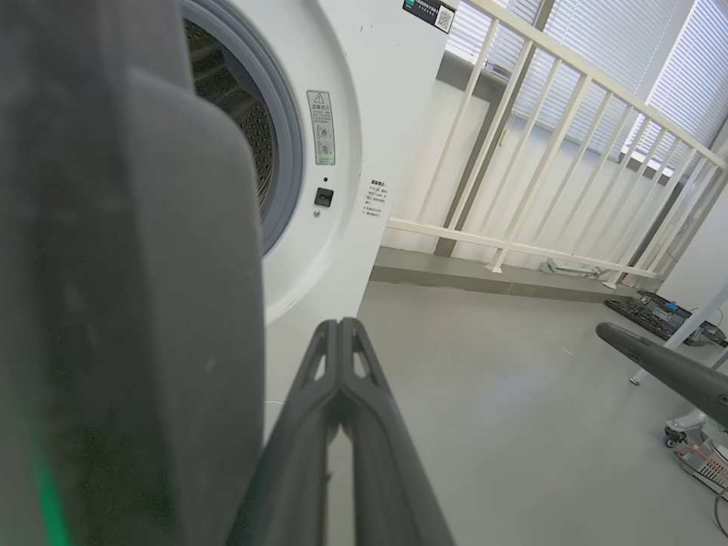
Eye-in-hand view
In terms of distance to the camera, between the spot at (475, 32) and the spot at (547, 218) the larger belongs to the spot at (547, 218).
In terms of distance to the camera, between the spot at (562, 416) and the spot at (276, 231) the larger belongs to the spot at (562, 416).
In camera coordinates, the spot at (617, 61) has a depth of 1.49 metres.
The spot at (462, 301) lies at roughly 1.46 metres from the camera.
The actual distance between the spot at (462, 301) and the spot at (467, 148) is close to 0.57 metres.
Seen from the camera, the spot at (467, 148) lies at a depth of 1.39 metres.
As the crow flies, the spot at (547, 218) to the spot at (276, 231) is 1.45 metres.
